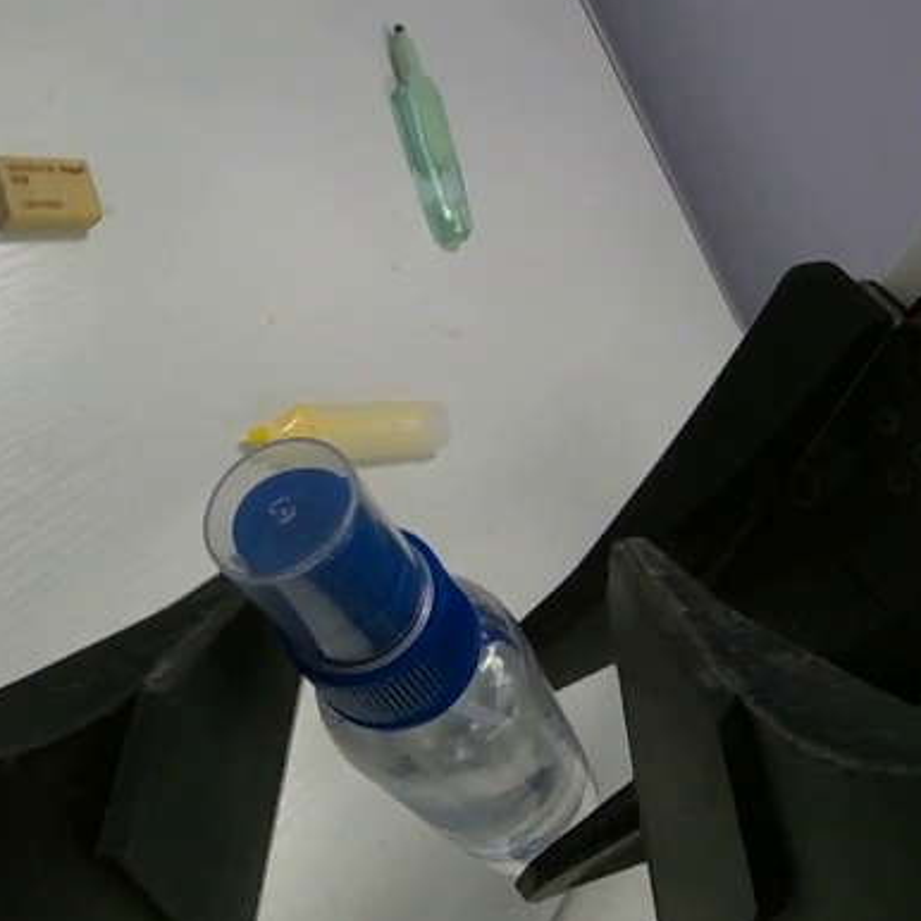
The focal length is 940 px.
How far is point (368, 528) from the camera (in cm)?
10.5
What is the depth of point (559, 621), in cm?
19.0
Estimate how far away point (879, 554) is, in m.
0.177
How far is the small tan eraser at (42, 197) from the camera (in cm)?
31.3
